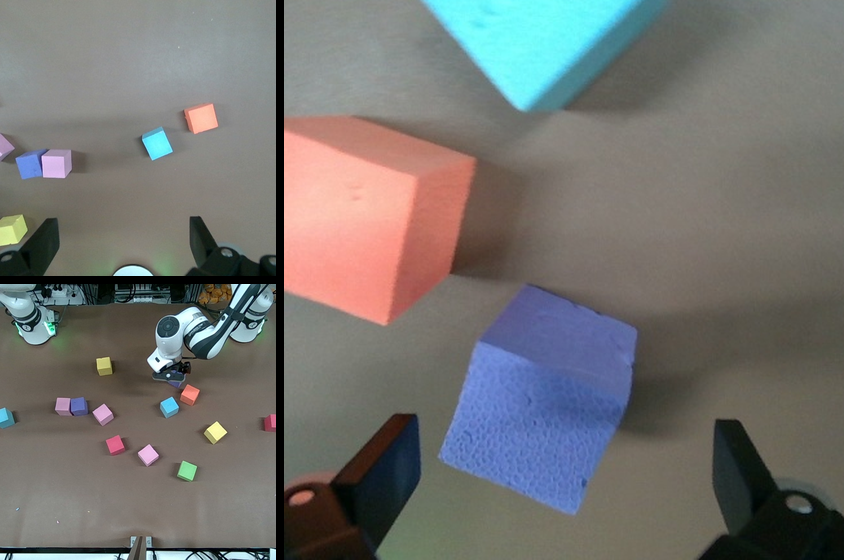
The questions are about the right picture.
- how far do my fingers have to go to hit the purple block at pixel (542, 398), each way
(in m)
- 0.011 m to the left, 0.007 m up and 0.021 m forward
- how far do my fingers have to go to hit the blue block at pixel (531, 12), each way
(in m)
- 0.009 m to the left, 0.134 m up and 0.008 m back
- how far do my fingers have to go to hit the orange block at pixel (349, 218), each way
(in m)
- 0.076 m to the left, 0.074 m up and 0.014 m forward
